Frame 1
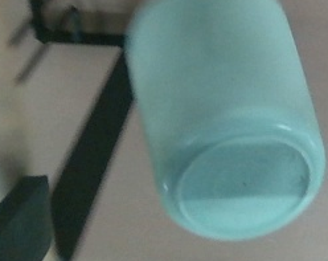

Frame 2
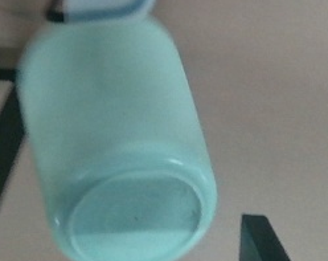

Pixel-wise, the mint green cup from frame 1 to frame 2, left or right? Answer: left
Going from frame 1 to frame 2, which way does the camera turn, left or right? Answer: right
